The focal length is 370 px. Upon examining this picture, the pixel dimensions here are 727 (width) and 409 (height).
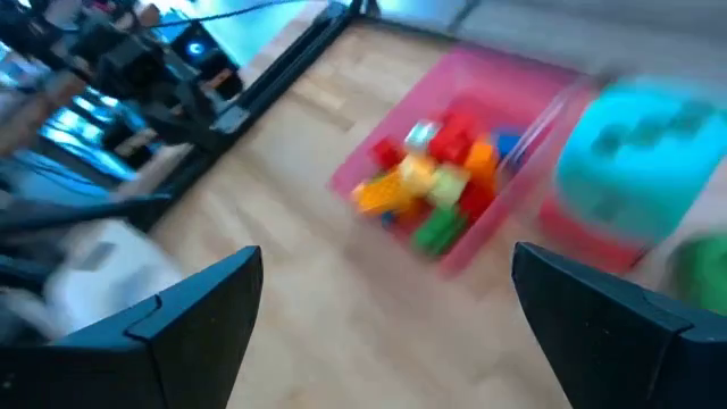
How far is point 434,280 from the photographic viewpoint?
16.35 inches

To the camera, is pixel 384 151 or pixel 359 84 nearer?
pixel 384 151

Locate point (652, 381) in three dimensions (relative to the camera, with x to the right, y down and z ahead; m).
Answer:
(0.053, 0.032, 0.066)

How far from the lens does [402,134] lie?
0.499 m

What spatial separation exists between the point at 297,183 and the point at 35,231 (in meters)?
0.395

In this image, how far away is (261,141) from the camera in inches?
26.44

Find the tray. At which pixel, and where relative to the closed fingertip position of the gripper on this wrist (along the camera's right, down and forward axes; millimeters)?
(534, 159), offset (163, -63, 261)

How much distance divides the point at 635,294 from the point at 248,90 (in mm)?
760

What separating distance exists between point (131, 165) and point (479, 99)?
466 mm

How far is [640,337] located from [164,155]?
852 mm

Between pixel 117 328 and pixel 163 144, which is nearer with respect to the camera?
pixel 117 328

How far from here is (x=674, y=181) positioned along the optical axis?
8.43 inches

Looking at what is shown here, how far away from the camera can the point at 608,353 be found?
76 millimetres

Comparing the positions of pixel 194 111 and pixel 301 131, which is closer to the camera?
pixel 194 111

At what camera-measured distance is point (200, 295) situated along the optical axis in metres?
0.073

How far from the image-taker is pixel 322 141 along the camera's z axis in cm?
60.5

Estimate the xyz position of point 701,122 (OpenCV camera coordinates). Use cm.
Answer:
(20.7, -5.0, 22.3)

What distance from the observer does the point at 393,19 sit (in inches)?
26.39
